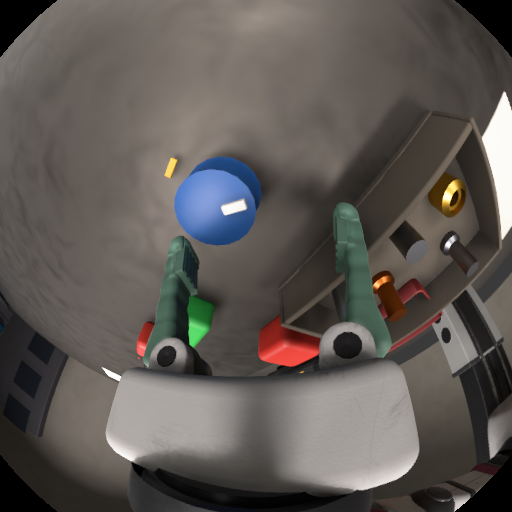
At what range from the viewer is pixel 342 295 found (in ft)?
0.465

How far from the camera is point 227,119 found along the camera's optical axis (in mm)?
108

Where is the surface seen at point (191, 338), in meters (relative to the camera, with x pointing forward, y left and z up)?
(0.210, 0.077, -0.098)

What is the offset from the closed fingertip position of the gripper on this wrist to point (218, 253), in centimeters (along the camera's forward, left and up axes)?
(4.5, 3.8, -1.2)

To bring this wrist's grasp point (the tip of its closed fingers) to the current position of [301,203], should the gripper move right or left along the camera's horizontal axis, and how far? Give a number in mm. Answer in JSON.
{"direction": "right", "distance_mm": 32}

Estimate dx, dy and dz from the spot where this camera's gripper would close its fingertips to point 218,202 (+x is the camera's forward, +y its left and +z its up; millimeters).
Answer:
(-27, 25, 16)

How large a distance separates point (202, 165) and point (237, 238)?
0.184ft

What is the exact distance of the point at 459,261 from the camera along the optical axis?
4.69 inches

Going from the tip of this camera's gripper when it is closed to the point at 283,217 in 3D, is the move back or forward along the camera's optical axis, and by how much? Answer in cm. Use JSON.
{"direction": "forward", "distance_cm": 1.9}

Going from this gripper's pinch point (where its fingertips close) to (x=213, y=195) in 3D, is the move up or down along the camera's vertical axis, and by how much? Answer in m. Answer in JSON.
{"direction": "up", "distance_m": 0.020}

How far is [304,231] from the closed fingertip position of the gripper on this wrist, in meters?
0.047

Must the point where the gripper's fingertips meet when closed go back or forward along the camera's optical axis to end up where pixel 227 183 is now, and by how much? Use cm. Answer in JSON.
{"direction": "back", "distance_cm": 3.3}

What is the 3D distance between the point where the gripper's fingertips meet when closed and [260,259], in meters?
0.050

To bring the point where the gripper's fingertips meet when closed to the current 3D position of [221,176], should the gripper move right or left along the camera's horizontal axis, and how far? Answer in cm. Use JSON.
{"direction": "left", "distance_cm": 2.2}

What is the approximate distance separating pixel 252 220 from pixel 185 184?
0.046 metres

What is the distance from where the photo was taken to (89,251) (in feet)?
0.610

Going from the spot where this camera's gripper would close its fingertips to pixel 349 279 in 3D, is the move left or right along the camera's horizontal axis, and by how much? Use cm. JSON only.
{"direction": "right", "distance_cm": 3.6}

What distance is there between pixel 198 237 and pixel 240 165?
56 millimetres

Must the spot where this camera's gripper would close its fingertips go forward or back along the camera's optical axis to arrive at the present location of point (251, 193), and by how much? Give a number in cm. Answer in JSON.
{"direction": "back", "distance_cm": 2.8}

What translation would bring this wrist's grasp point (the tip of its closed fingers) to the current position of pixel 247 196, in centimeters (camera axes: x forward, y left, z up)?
(-2.8, 0.8, 1.9)
